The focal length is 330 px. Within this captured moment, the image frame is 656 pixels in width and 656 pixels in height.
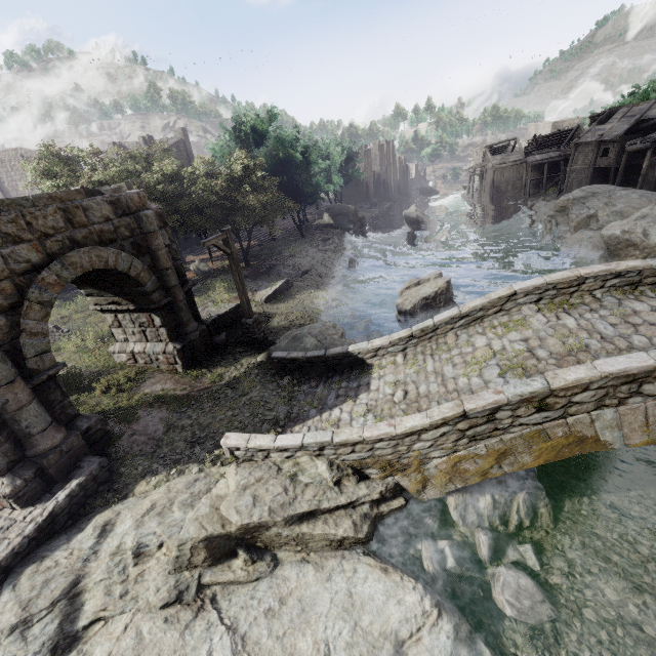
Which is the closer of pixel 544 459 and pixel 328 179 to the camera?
pixel 544 459

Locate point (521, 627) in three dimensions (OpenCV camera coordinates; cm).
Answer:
(361, 561, 614)

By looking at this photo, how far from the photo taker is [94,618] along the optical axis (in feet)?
19.1

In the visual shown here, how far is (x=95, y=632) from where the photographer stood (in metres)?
5.67

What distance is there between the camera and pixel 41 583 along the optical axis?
6016 millimetres

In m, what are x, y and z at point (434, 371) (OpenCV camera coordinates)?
(2.79, 1.15, 8.63)

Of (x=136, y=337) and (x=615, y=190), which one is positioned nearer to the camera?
(x=136, y=337)

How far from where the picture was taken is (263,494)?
680 centimetres

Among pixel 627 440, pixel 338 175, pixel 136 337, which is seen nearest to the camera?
pixel 627 440

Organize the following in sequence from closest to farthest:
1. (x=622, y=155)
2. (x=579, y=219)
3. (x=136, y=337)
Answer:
(x=136, y=337), (x=579, y=219), (x=622, y=155)

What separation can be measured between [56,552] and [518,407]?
9.39 m

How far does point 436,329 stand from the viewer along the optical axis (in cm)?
956

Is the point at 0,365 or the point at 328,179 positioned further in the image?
the point at 328,179

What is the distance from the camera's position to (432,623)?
558 cm

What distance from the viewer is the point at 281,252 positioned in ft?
99.5

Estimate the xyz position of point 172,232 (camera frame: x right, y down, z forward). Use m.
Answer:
(-13.60, -8.39, 28.72)

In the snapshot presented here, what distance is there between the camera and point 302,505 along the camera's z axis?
6.66 metres

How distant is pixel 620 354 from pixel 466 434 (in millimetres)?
3336

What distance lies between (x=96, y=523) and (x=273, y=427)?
4.23 meters

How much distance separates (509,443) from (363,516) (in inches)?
128

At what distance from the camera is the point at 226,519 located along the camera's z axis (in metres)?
6.35

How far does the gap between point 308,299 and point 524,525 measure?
1509cm

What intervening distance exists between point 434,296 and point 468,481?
1086cm
